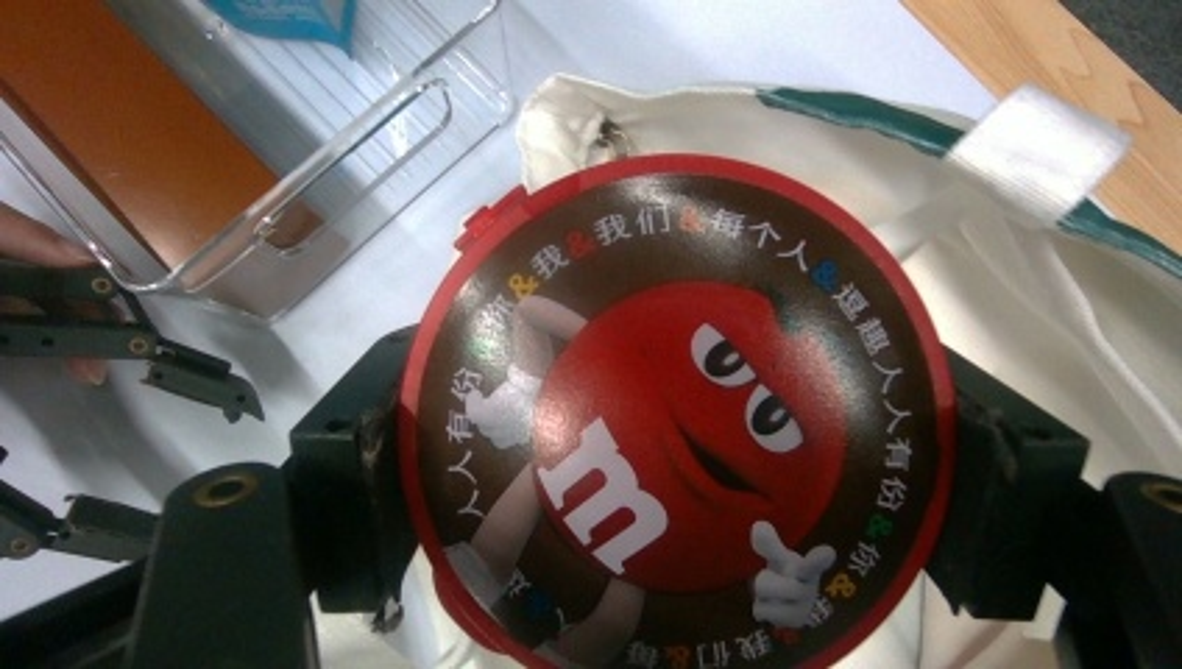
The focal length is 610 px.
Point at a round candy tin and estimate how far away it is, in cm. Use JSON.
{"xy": [676, 402], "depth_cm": 7.4}
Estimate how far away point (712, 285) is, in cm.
7.3
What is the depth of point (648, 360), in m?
0.07
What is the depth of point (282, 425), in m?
0.26
